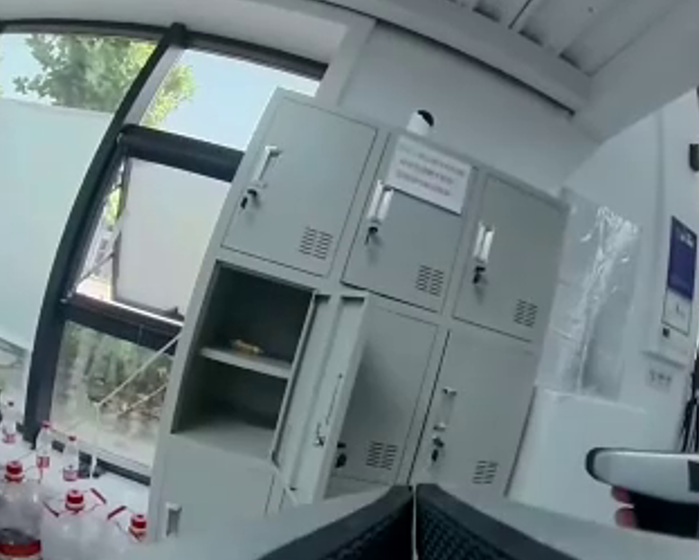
[request] What depth does the camera see pixel column 362, row 405 at?
[reply] 30.7 inches.
[request] Depth comparison between pixel column 403, row 311 and pixel column 275, row 351: which is farther?
[reply] Pixel column 275, row 351.
[request] Between pixel column 686, row 196 and pixel column 362, row 405, how far is it?
[reply] 97.2 inches.
[request] Find the distance between pixel column 360, row 396 and the camera.
[reply] 30.8 inches.
[request] Would pixel column 468, row 297 be farther from the viewpoint than pixel column 180, row 196? (yes/no)
[reply] No.
[request] what is distance of pixel column 686, row 196 to the camera
[reply] 61.5 inches.
